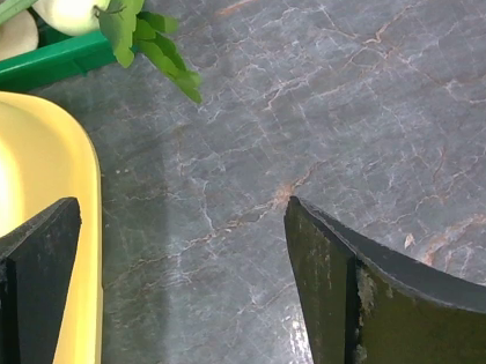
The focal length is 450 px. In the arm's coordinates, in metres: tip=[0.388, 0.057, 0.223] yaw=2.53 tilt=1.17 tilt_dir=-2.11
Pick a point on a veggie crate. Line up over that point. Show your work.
Veggie crate: pixel (64, 56)
Spot straight below the gripper: (224, 253)
Offset right in the picture: about -0.112 m
Offset up in the picture: about 0.145 m
Picture right, in the arm's axes = (cos(yaw), sin(yaw)) = (cos(2.53), sin(2.53)) = (-0.819, 0.574)
Picture up, in the arm's axes = (-sin(yaw), cos(yaw)) = (-0.574, -0.819)
Move = offset right * picture right + offset up * picture up = -0.112 * (-0.819, 0.574) + 0.145 * (-0.574, -0.819) = (0.008, -0.183) m
Target = tip + move = (0.388, 0.057) + (0.008, -0.183) = (0.396, -0.126) m
Length of the move = sqrt(0.008^2 + (-0.183)^2) = 0.183 m
Lined up before moving (within 0.02 m)? 0.183 >= 0.02, so no
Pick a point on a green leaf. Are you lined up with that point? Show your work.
Green leaf: pixel (163, 23)
Spot straight below the gripper: (224, 253)
Offset right in the picture: about -0.030 m
Offset up in the picture: about 0.147 m
Picture right, in the arm's axes = (cos(yaw), sin(yaw)) = (cos(2.53), sin(2.53)) = (-0.819, 0.574)
Picture up, in the arm's axes = (-sin(yaw), cos(yaw)) = (-0.574, -0.819)
Move = offset right * picture right + offset up * picture up = -0.030 * (-0.819, 0.574) + 0.147 * (-0.574, -0.819) = (-0.060, -0.138) m
Target = tip + move = (0.388, 0.057) + (-0.060, -0.138) = (0.328, -0.081) m
Length of the move = sqrt((-0.060)^2 + (-0.138)^2) = 0.150 m
Lined up (within 0.02 m)? 0.150 >= 0.02, so no
